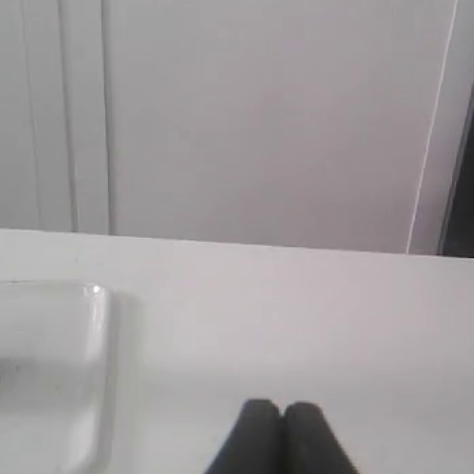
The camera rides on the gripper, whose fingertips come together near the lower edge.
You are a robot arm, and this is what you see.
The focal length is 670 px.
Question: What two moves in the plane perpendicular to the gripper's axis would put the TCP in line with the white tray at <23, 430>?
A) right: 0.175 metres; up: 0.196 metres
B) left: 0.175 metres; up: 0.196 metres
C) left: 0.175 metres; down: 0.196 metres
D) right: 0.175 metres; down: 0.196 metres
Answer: C

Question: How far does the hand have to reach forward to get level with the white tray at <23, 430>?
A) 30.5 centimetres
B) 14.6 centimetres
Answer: A

